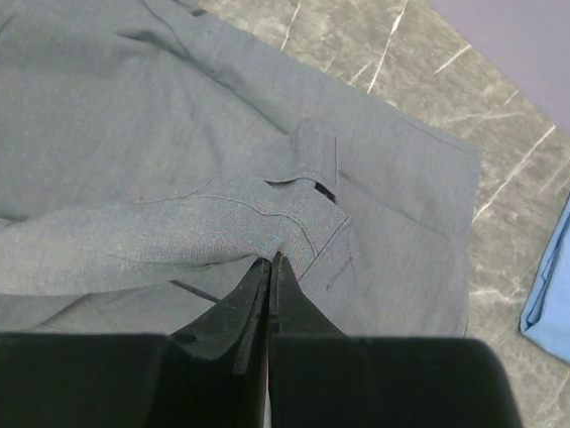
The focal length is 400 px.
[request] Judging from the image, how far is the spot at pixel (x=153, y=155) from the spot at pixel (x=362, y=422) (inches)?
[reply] 12.7 inches
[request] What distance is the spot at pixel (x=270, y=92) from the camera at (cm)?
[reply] 36.5 centimetres
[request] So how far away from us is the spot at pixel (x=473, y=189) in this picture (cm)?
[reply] 43.2 centimetres
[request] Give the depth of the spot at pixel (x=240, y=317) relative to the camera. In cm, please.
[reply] 8.8 centimetres
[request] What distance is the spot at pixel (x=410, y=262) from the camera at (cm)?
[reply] 40.0 centimetres
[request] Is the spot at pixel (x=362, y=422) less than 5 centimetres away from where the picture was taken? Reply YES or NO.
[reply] YES
